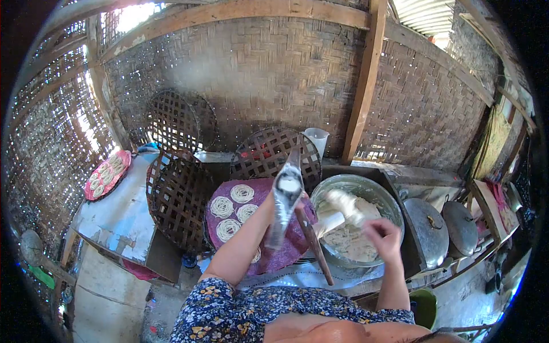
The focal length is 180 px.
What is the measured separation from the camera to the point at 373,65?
497 mm

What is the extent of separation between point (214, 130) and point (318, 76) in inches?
22.66

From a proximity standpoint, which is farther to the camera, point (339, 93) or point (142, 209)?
point (339, 93)

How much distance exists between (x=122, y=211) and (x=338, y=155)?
1.081m

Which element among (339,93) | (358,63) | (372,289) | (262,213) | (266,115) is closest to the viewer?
(262,213)

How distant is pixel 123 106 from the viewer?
74.2cm

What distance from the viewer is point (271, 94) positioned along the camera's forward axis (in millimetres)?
713

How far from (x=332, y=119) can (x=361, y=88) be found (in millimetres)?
216

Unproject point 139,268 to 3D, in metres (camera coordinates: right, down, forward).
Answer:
(-0.553, 0.393, 0.477)

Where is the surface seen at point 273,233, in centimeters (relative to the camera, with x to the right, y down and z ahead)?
(-0.2, 9.8, 27.1)

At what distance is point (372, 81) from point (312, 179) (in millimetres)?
507

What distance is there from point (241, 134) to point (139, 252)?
71.4 centimetres

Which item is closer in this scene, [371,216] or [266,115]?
[371,216]

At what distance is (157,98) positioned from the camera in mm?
730

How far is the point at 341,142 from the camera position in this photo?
0.884 meters

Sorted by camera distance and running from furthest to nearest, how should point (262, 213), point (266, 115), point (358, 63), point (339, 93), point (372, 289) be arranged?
point (266, 115) > point (339, 93) > point (358, 63) > point (372, 289) > point (262, 213)

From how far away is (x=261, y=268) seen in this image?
1.415 feet

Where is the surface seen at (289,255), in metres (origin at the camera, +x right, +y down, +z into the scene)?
(0.041, 0.229, 0.445)

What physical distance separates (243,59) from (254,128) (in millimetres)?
350

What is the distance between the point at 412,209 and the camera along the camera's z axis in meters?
0.678

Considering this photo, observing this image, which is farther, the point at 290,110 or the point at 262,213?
the point at 290,110

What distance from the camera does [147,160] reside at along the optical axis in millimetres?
707

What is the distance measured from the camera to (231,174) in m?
0.768
